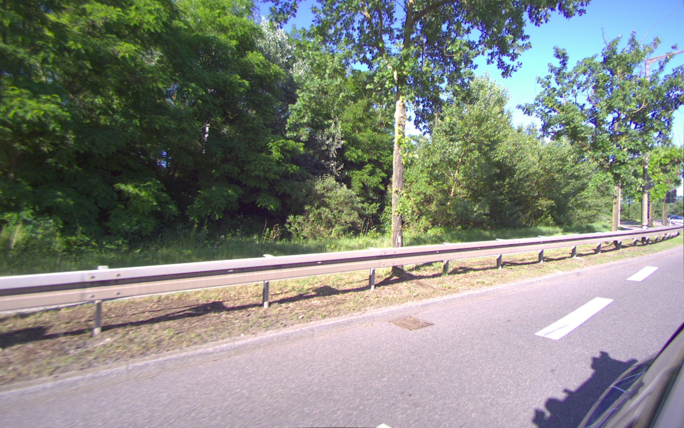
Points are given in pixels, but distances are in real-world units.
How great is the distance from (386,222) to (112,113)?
13.0m

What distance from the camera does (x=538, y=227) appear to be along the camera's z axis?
20.1 meters

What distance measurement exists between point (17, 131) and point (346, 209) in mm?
10209

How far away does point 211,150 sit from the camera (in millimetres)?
12214

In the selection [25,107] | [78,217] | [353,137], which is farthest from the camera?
[353,137]

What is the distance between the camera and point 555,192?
24.7 meters

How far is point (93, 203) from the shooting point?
400 inches

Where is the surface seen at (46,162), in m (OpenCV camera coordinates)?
(-8.23, -1.30, 10.01)

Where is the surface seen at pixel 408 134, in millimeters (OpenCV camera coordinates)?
(1428, -1469, 7154)

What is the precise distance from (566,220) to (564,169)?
145 inches

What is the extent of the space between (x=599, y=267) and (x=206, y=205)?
1235 centimetres

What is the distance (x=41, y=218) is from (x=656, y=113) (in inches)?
776

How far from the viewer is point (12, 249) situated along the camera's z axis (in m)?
7.89

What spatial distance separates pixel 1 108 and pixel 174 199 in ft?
18.4

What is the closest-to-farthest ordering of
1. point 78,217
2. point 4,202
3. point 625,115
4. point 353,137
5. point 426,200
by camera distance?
1. point 4,202
2. point 78,217
3. point 625,115
4. point 353,137
5. point 426,200

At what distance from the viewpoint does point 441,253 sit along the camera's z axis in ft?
21.9

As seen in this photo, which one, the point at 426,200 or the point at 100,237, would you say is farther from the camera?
the point at 426,200

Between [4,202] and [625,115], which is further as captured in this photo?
[625,115]

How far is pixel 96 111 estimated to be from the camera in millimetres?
9694

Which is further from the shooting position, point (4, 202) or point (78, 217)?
point (78, 217)

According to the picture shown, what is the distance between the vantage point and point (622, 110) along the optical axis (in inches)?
515

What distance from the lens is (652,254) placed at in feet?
38.6

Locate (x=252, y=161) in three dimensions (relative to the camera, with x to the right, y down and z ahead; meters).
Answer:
(-3.12, -1.70, 12.89)
